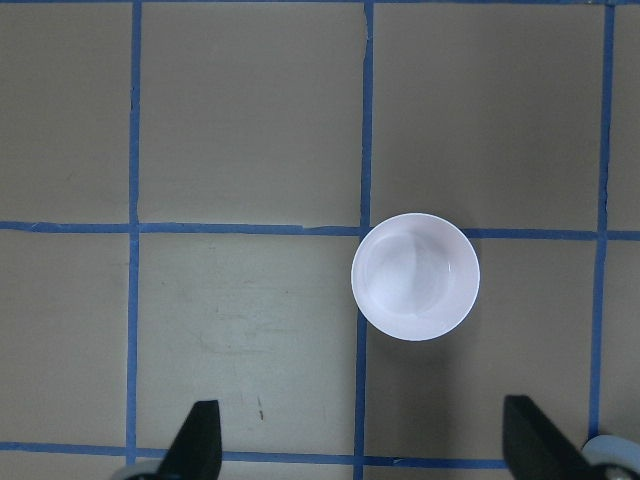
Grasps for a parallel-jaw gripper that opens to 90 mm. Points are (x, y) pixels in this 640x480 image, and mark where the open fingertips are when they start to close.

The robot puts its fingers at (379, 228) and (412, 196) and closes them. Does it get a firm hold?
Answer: No

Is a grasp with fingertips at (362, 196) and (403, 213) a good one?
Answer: No

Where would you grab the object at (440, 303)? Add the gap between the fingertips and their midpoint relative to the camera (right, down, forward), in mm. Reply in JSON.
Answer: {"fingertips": [[428, 255], [460, 221]], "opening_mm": 46, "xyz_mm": [115, -1, 466]}

